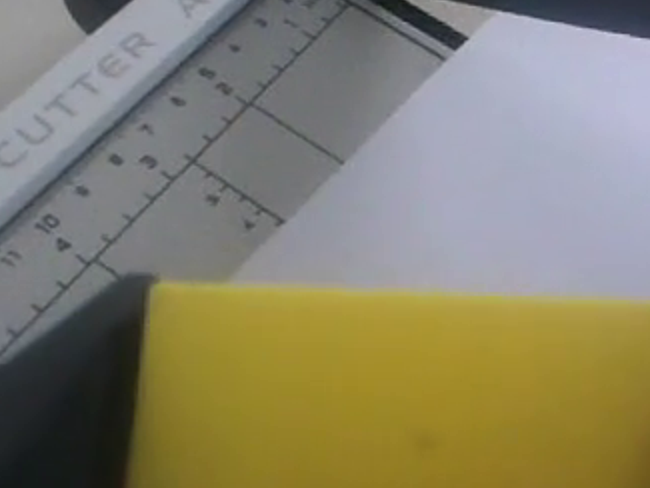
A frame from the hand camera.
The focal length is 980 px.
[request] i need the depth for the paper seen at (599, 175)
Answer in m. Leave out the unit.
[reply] 0.228
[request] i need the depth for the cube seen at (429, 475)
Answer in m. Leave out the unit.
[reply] 0.096
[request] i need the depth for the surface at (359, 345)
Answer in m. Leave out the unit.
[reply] 0.102
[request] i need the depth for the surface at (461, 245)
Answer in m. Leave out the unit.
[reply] 0.219
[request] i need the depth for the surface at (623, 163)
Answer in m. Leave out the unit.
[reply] 0.230
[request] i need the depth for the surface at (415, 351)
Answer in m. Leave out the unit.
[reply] 0.102
